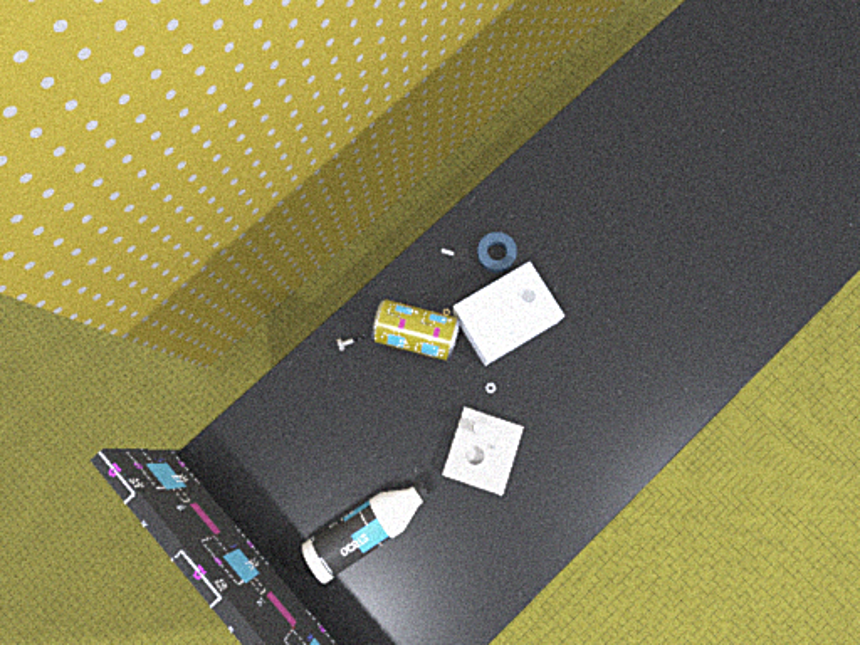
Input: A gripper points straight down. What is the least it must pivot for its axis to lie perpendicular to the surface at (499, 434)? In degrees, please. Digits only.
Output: 0
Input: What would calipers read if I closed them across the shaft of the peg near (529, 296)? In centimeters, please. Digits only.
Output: 2.1
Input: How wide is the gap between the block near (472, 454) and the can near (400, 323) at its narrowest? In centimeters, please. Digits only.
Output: 7.4
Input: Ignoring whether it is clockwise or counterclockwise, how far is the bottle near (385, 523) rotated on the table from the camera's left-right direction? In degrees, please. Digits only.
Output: 33
